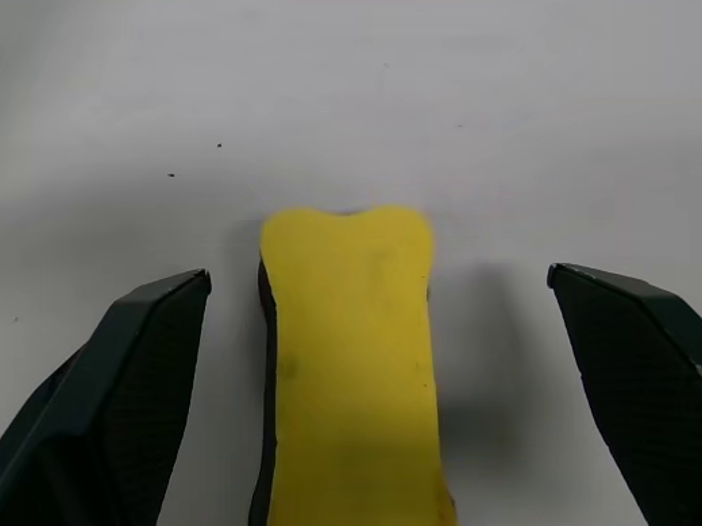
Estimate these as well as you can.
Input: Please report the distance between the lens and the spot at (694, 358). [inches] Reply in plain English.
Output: Relative to the camera, the spot at (694, 358) sits at a depth of 2.7 in.
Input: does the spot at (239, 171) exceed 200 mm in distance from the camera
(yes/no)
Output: no
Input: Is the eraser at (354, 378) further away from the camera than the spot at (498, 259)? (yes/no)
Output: no
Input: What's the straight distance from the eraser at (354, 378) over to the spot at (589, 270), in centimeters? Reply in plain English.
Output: In the real scene, the eraser at (354, 378) and the spot at (589, 270) are separated by 4.6 cm, point to point.
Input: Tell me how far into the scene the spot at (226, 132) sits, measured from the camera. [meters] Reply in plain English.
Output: The spot at (226, 132) sits 0.137 m from the camera.
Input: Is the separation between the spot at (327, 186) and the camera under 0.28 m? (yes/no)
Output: yes
